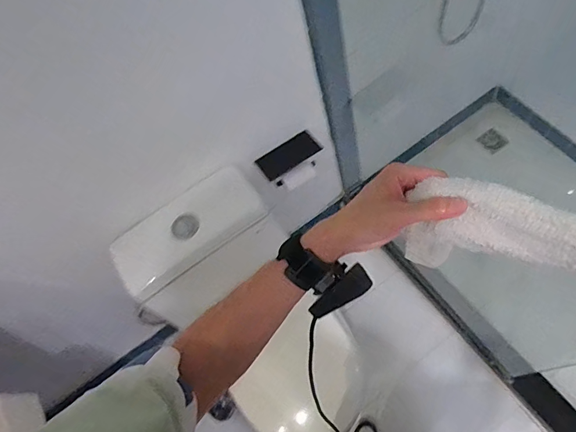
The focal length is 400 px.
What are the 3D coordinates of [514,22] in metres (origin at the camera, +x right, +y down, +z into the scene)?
(0.807, -0.688, 1.326)

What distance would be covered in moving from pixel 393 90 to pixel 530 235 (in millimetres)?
880

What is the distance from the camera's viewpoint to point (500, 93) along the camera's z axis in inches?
58.14

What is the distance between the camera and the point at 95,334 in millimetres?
1086

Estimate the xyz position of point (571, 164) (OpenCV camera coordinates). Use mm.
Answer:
(1036, -189, 1336)

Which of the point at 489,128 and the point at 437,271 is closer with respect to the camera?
the point at 437,271

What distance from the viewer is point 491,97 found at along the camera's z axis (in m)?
1.492

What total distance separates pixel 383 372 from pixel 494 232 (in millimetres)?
1113

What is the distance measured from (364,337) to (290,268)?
1.052 m

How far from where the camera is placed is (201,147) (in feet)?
2.931

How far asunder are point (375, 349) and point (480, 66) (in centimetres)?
112.5

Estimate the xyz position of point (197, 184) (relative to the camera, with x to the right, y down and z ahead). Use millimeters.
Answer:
(-211, -76, 990)

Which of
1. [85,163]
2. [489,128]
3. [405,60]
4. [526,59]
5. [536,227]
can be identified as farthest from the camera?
[489,128]

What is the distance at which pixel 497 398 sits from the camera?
117.5cm

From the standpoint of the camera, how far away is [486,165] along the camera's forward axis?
1571 millimetres

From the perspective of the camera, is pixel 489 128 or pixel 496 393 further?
pixel 489 128

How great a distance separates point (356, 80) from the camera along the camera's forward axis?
1.032 metres

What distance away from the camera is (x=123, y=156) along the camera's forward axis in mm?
765

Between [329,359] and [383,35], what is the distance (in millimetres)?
799

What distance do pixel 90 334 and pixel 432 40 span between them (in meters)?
1.154

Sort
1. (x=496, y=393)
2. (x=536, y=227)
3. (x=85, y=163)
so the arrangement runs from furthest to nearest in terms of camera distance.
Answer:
1. (x=496, y=393)
2. (x=85, y=163)
3. (x=536, y=227)

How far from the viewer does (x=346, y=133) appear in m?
1.157

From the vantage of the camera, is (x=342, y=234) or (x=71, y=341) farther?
(x=71, y=341)
